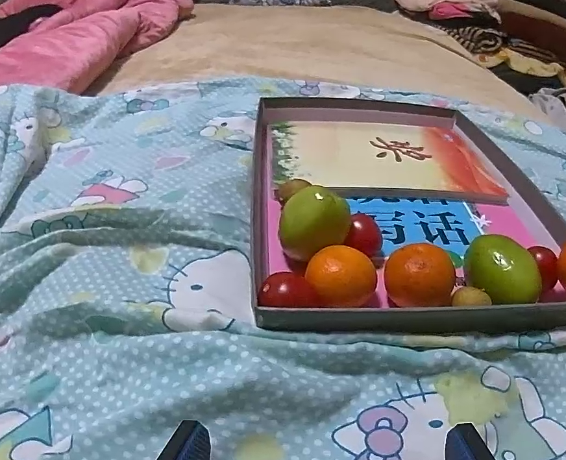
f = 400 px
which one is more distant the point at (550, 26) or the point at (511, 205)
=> The point at (550, 26)
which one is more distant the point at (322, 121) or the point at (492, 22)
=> The point at (492, 22)
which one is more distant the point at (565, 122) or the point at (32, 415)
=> The point at (565, 122)
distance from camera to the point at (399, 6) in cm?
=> 170.1 centimetres
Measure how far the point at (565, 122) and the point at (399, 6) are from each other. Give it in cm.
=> 99.0 centimetres
